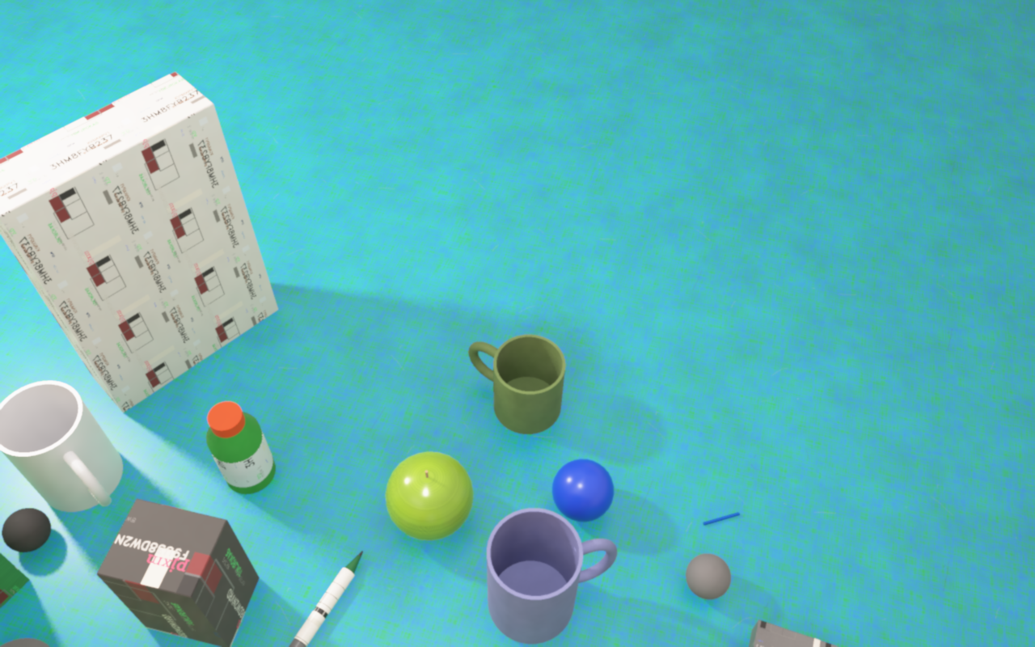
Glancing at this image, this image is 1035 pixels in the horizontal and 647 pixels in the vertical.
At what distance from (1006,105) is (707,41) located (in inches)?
16.33

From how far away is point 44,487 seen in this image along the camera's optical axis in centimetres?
82.3

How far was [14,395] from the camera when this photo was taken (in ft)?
2.66

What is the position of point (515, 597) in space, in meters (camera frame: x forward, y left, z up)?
(0.714, 0.002, -0.214)

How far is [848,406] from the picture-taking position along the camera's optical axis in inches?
37.35

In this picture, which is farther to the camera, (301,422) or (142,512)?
(301,422)

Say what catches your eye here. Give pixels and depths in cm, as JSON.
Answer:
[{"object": "ball", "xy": [708, 576], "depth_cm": 79.6}, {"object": "box", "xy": [180, 572], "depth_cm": 70.0}]

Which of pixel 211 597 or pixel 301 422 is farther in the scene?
pixel 301 422

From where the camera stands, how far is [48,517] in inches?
33.09

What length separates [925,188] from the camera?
45.03 inches

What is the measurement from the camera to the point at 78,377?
95.4 cm

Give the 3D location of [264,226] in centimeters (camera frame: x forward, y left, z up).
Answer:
(108.6, 30.2, 11.5)

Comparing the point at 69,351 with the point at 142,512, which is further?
the point at 69,351

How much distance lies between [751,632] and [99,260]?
657 mm

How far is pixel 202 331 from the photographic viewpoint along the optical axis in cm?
94.2

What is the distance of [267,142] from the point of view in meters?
1.17

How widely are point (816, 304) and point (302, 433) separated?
580 millimetres

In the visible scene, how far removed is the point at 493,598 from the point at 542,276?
0.41m
